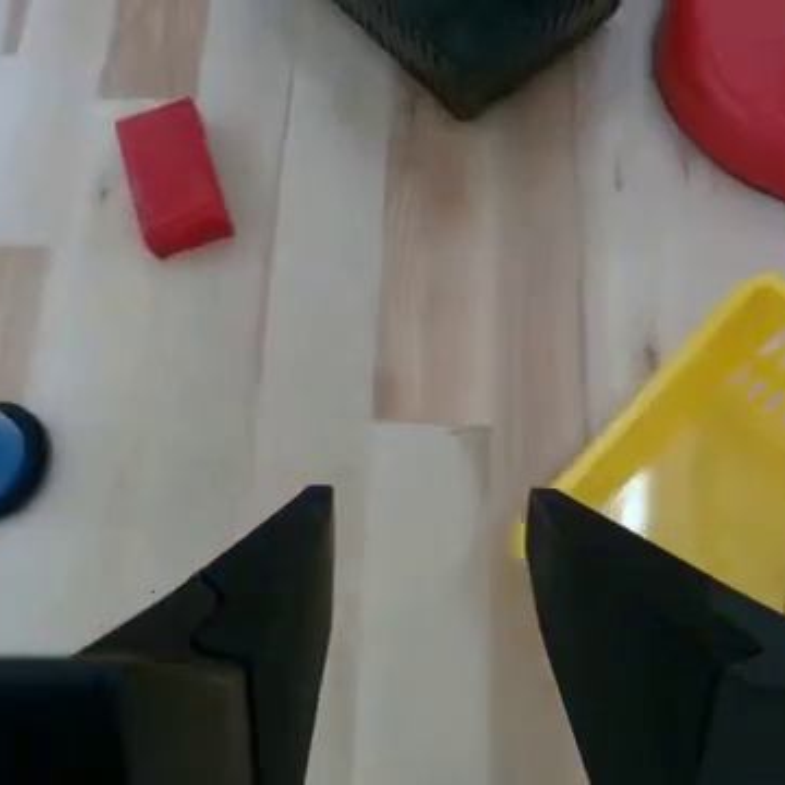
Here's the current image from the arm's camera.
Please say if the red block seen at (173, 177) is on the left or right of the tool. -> Left
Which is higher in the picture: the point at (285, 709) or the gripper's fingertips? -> The gripper's fingertips
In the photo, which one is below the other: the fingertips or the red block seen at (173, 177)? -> The fingertips
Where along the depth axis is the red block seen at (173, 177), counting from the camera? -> 28.4 cm
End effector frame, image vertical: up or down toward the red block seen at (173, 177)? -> Up
